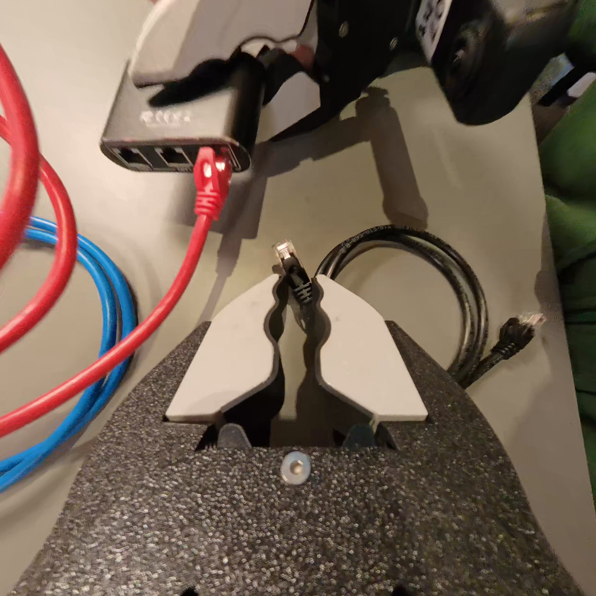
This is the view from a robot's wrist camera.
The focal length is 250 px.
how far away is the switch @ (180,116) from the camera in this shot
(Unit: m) It's about 0.112 m away.
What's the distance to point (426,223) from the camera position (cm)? About 19.1 cm from the camera.
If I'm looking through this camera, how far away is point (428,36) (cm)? About 13.3 cm from the camera.
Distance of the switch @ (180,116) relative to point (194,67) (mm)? That's roughly 22 mm.
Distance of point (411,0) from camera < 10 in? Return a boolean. true
